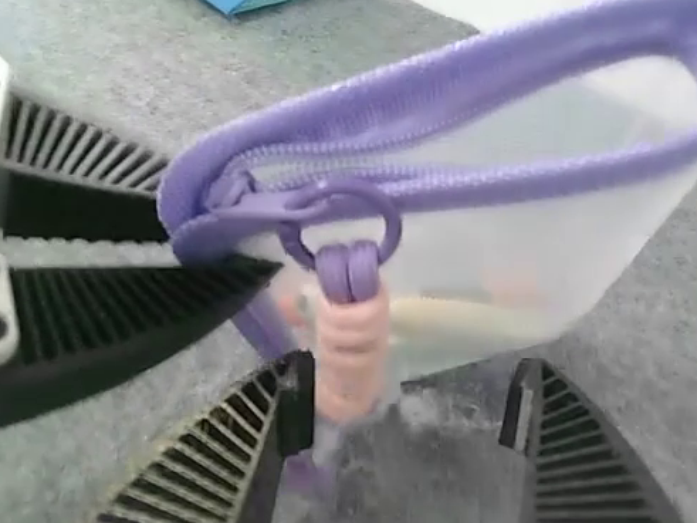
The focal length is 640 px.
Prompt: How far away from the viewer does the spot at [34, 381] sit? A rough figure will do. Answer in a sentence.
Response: Relative to the camera, the spot at [34, 381] sits at a depth of 11 centimetres.

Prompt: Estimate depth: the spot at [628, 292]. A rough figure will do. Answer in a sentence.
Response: In camera coordinates, the spot at [628, 292] has a depth of 36 centimetres.

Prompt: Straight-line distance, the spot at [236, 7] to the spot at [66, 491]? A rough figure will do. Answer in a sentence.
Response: The segment joining the spot at [236, 7] and the spot at [66, 491] has a length of 38 centimetres.

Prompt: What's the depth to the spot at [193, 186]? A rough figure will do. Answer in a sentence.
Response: Relative to the camera, the spot at [193, 186] sits at a depth of 13 centimetres.

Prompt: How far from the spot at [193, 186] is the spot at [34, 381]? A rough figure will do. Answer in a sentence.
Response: The direct distance between the spot at [34, 381] and the spot at [193, 186] works out to 4 centimetres.

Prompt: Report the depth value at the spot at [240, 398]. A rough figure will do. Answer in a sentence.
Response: As far as I can tell, the spot at [240, 398] is 11 centimetres from the camera.

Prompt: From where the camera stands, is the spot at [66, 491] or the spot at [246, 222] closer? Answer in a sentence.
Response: Of the spot at [66, 491] and the spot at [246, 222], the shallower in depth is the spot at [246, 222].

